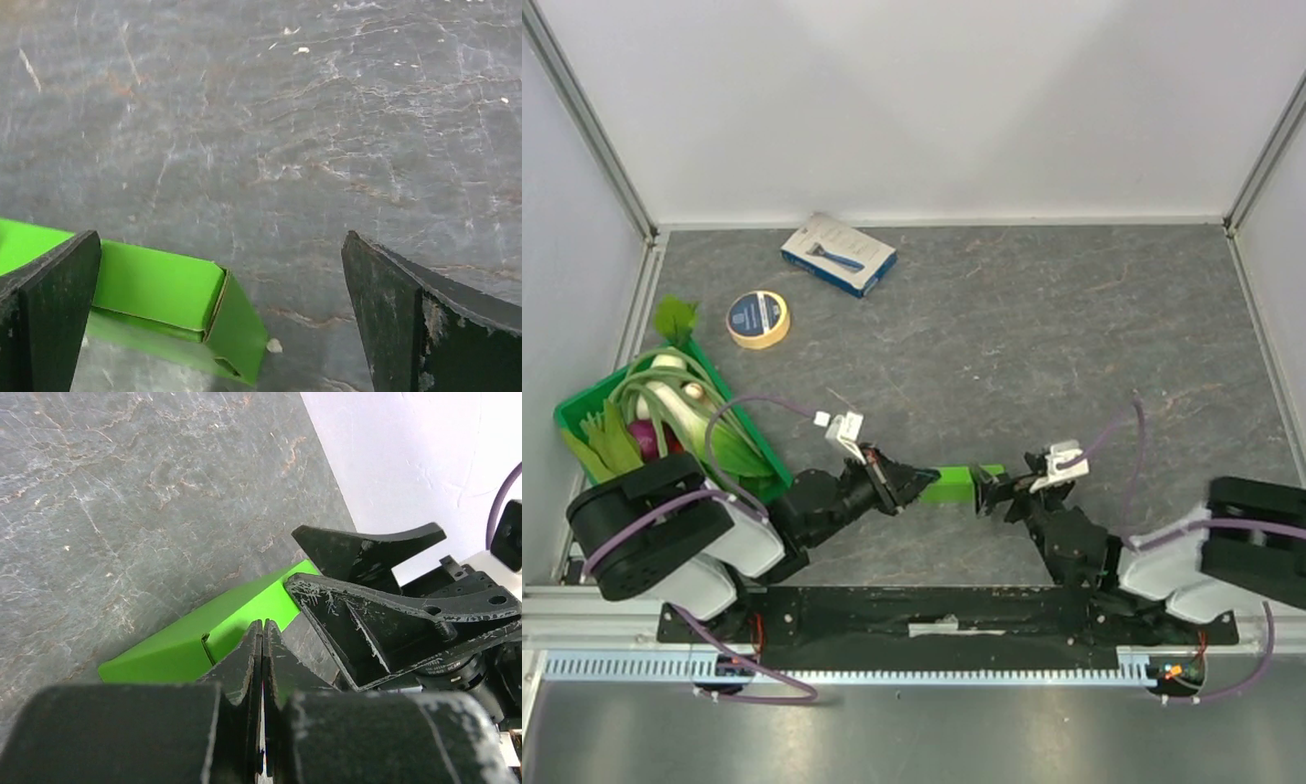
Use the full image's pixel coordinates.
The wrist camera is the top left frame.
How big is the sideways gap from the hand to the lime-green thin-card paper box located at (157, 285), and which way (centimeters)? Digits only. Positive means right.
-2.0
